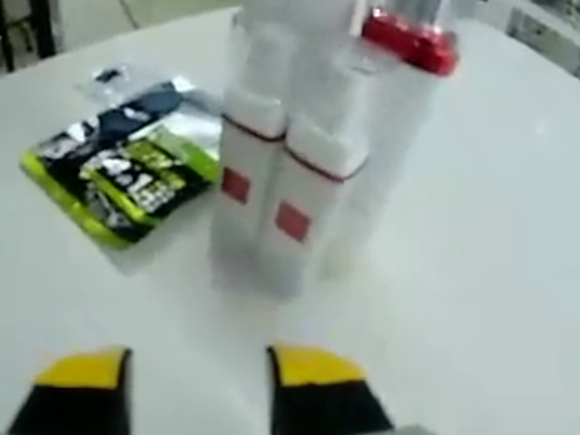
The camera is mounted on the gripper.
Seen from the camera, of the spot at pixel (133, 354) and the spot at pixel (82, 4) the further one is the spot at pixel (82, 4).
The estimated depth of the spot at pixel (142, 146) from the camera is 9 inches.
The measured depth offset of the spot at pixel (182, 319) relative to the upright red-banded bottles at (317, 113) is 2 inches.
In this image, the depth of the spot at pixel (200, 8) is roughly 91 inches.
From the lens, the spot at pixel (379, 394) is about 7 inches away.
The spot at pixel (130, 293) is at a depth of 7 inches.
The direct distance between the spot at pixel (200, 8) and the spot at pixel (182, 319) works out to 105 inches.
